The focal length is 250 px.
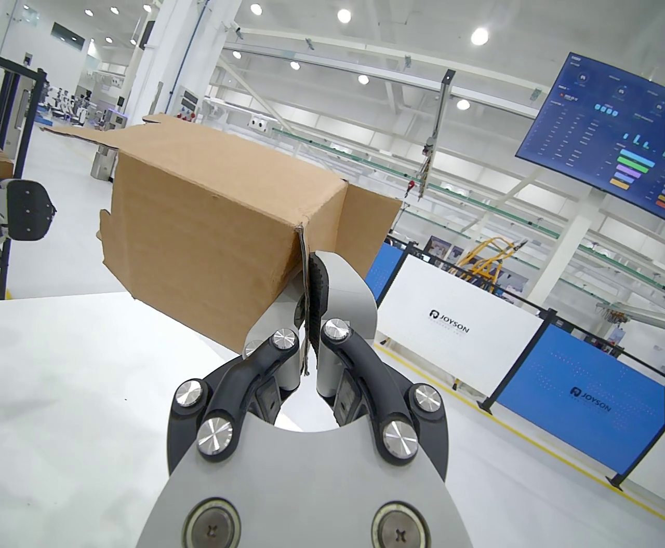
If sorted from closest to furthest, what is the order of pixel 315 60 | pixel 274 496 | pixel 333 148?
1. pixel 274 496
2. pixel 315 60
3. pixel 333 148

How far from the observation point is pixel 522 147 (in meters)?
2.363

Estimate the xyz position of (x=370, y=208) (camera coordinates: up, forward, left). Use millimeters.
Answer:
(34, 154, -31)

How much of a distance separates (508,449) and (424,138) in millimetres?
4891

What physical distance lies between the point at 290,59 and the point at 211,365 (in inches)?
212.39

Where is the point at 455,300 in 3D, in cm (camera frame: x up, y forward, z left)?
(-34.4, 245.0, -133.5)

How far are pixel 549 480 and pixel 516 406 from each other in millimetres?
668

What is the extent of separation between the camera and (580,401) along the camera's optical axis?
2.050 meters

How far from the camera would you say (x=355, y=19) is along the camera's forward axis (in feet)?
11.156

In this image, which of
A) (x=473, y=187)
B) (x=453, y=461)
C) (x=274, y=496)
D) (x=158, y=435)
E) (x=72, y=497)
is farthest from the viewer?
(x=473, y=187)

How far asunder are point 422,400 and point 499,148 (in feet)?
18.975

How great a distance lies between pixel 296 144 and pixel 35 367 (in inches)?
237.20

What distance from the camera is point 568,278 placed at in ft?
12.796

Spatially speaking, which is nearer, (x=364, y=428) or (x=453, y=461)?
(x=364, y=428)

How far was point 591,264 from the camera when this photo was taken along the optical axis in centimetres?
382.9

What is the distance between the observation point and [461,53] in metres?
3.111

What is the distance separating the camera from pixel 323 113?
528.8 centimetres

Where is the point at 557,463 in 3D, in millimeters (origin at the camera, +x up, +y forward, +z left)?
(-1641, 1897, -1989)

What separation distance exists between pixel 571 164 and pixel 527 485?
8.818ft

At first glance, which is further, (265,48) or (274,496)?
(265,48)

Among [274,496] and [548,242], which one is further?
[548,242]

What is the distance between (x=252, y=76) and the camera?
5561mm

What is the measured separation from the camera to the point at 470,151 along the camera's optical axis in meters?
4.549
